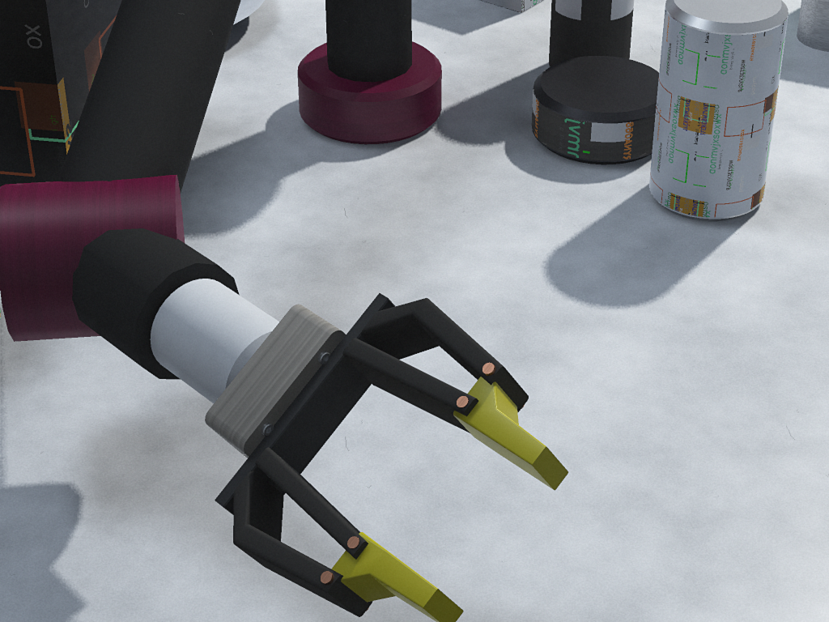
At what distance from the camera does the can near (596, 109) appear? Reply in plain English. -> The can near (596, 109) sits about 976 mm away.
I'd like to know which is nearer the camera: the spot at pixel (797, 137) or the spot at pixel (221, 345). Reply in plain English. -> The spot at pixel (221, 345), it seems.
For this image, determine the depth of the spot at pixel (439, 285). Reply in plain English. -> 885 mm.
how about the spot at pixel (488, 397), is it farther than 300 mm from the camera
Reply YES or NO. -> YES
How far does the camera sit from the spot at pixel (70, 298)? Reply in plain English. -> Maybe 692 mm.
